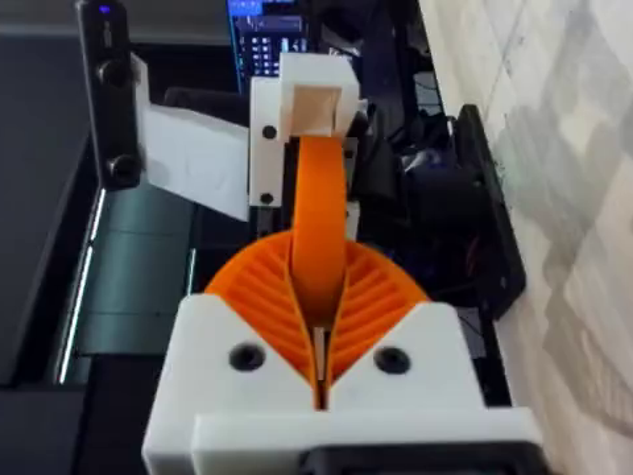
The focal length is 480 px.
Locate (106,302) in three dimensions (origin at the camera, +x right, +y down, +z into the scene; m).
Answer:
(-1.510, 0.469, 3.433)

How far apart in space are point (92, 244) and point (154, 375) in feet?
7.37

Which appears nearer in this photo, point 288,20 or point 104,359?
point 104,359

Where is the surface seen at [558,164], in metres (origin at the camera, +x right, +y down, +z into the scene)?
(0.159, -0.048, 0.320)

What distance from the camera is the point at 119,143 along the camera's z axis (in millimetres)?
329

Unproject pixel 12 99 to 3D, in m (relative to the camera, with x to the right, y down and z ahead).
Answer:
(-2.042, -0.927, 3.174)

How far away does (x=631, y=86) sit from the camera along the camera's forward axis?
0.25 metres

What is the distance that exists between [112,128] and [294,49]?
184.9 centimetres

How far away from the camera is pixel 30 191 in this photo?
289.3cm

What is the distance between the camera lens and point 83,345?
3.29 m

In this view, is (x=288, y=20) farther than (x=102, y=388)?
Yes

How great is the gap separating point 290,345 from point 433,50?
0.59 meters

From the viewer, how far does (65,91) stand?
10.746 feet

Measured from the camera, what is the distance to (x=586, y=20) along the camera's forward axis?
0.29 m

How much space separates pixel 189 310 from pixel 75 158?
333.6cm

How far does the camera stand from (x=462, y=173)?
0.41 meters

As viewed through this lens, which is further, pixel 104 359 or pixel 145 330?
pixel 145 330

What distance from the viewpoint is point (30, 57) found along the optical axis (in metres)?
3.35

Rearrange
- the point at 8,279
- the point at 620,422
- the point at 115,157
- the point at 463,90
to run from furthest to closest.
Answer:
1. the point at 8,279
2. the point at 463,90
3. the point at 115,157
4. the point at 620,422

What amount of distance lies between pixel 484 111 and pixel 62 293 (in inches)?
119.52

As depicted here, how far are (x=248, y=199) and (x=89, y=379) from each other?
152.9cm

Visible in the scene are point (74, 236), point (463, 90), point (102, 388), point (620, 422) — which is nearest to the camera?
point (620, 422)

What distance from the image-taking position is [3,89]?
10.480 feet
